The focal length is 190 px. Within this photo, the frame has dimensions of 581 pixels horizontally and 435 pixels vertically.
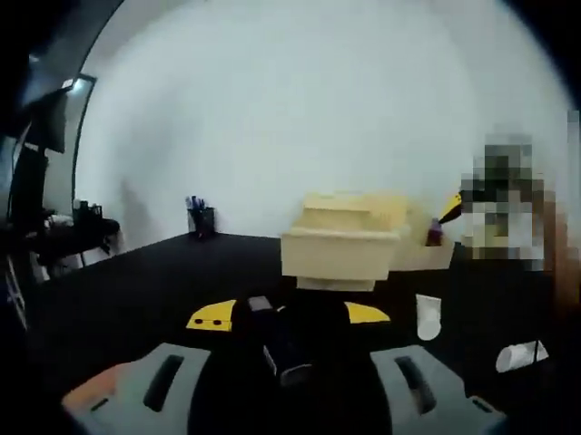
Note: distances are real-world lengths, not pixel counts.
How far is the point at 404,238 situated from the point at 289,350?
381 mm

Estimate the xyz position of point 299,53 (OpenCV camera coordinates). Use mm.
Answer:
(17, -619, 532)

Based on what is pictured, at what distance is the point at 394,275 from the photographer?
327mm

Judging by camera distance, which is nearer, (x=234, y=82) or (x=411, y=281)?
(x=411, y=281)

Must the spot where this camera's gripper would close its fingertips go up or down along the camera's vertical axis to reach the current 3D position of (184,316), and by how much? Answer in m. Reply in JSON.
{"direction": "down", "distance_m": 0.073}

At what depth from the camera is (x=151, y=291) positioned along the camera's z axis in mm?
225

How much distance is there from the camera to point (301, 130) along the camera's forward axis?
22.51 inches

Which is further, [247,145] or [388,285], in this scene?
[247,145]

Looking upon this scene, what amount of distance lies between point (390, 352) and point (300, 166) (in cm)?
57.6

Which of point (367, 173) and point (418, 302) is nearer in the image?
point (418, 302)

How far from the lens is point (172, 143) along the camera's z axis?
26.11 inches

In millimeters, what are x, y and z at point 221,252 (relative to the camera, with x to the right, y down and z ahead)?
(-184, 87, 452)

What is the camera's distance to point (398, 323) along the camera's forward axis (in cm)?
18.5

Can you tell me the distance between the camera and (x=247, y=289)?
0.281 metres

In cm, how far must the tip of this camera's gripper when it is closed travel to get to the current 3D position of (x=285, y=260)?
9.3

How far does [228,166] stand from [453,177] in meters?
0.802

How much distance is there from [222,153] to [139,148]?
56.2 cm

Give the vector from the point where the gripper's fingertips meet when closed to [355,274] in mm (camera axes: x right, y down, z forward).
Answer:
(71, 14, 79)

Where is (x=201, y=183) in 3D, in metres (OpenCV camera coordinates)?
(-0.354, -0.128, 0.659)

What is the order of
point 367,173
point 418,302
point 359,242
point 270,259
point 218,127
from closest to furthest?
point 359,242
point 418,302
point 270,259
point 367,173
point 218,127

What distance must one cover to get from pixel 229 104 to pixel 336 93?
391 millimetres

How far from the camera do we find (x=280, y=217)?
24.35 inches

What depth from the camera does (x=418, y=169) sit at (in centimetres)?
51.7

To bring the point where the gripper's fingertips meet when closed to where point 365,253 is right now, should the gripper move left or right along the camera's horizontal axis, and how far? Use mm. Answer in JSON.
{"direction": "right", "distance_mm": 78}

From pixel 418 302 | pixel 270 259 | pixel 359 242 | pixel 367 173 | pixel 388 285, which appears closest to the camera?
pixel 359 242

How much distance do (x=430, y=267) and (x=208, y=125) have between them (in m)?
0.833

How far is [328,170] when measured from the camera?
57.3cm
